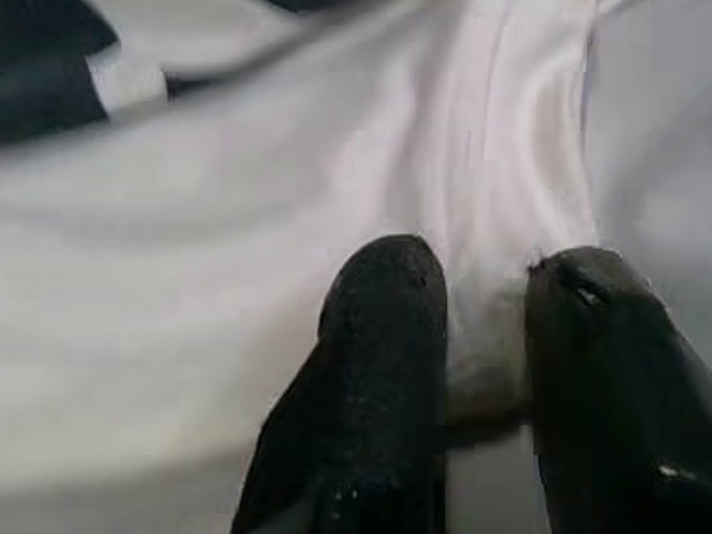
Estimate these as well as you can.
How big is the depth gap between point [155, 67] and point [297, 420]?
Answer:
~8.8 cm
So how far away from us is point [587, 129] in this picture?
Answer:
~14.9 cm
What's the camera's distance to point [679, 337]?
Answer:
~7.3 cm
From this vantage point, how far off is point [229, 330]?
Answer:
~12.6 cm
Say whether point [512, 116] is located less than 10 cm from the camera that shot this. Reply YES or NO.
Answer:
NO
